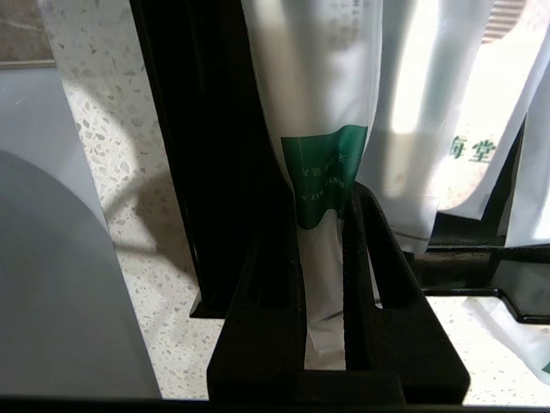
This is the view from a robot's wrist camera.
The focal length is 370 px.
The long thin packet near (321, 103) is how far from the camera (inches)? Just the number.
4
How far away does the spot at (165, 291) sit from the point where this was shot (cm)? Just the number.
22
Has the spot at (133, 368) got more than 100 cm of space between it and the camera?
yes
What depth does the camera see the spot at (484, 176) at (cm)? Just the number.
15
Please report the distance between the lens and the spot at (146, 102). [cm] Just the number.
17
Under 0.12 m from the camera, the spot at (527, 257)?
no
